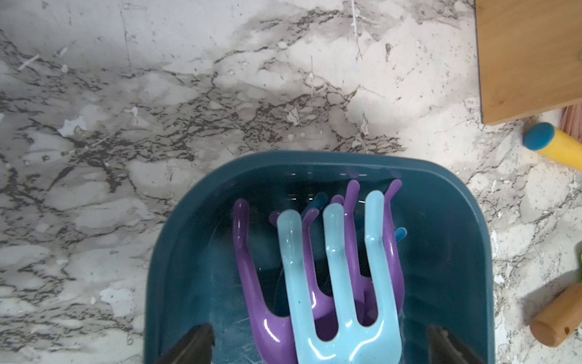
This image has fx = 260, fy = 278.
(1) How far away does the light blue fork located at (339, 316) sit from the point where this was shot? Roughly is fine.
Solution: 12cm
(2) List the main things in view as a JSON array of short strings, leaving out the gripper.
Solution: ["dark teal bin", "light blue pronged object", "purple pronged objects", "marbled surface", "flat light brown wooden piece", "yellow object with a blue end", "brown rounded object"]
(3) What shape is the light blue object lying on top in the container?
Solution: It is fork-like, with three long rounded prongs joined at a curved base.
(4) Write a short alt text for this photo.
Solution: Pronged plastic pieces in a bin on a marbled surface
